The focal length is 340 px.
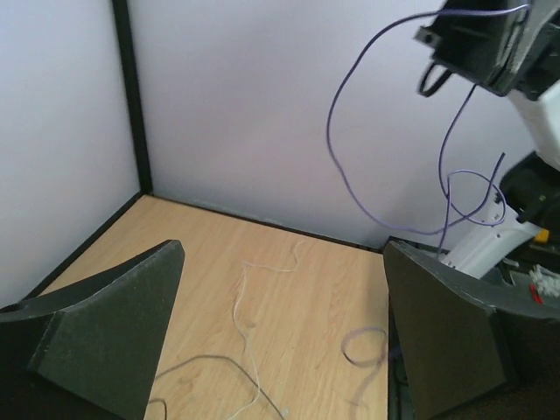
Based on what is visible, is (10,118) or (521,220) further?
(10,118)

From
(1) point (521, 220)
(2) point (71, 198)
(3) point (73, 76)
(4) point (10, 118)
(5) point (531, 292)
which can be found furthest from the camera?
(5) point (531, 292)

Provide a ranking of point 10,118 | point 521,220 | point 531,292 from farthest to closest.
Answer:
point 531,292 → point 10,118 → point 521,220

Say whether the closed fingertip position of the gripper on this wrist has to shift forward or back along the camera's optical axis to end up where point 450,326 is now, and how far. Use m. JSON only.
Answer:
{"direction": "back", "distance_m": 0.062}

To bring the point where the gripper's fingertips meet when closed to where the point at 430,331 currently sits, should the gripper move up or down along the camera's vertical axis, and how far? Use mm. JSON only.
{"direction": "down", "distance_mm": 17}

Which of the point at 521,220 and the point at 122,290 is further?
the point at 521,220

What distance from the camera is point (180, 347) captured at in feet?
2.080

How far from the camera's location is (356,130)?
31.80 inches

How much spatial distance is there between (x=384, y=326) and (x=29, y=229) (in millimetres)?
752

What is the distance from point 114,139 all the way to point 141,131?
87 millimetres

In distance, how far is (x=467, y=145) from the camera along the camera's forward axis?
0.766m

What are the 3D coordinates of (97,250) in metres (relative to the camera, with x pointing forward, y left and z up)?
(0.806, 0.434, -0.094)

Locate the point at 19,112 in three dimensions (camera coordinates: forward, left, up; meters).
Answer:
(0.603, 0.465, 0.175)

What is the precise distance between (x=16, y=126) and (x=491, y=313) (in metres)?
0.761

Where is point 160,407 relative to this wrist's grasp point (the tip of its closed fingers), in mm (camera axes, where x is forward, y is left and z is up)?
(399, 188, -300)

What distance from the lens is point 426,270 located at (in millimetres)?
103

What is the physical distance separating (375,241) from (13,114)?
86.9 cm

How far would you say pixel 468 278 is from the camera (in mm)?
97

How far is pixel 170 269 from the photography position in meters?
0.134

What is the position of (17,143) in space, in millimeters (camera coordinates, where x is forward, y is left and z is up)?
(615, 477, 122)

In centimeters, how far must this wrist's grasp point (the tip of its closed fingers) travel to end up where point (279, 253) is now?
71.7

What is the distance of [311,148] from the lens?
33.89 inches

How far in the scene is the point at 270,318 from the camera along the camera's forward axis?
70.6cm

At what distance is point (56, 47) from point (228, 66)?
341 mm

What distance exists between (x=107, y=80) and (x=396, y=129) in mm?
684

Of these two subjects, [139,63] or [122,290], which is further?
[139,63]

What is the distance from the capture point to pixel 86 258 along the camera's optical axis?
783 mm
